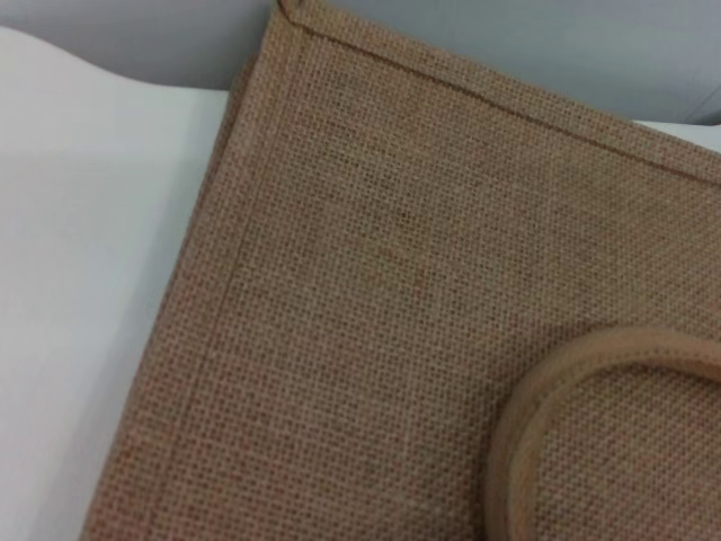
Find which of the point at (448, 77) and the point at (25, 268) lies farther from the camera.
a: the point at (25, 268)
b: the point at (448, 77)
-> b
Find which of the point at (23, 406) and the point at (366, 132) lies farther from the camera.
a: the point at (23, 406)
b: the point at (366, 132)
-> b
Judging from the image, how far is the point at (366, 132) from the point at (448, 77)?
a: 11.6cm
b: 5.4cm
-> b
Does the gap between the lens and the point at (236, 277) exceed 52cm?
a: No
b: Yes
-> a
